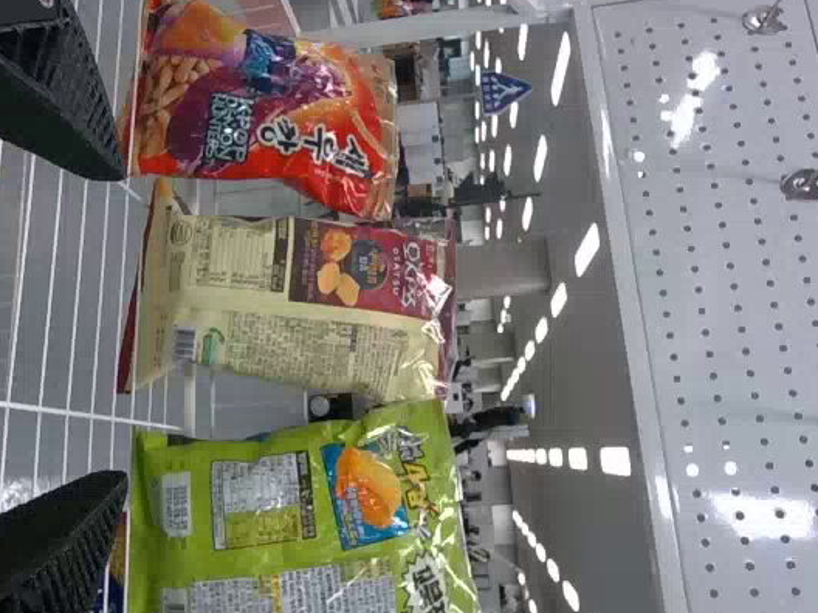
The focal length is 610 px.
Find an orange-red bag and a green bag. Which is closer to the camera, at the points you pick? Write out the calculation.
Orange-red bag: at (267, 107), depth ≈ 45.1 cm
Green bag: at (304, 544), depth ≈ 39.1 cm
Depths: 39.1 < 45.1
Closer to the camera: green bag
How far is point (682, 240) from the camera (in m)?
0.46
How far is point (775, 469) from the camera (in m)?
0.41
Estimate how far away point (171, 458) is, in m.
0.41
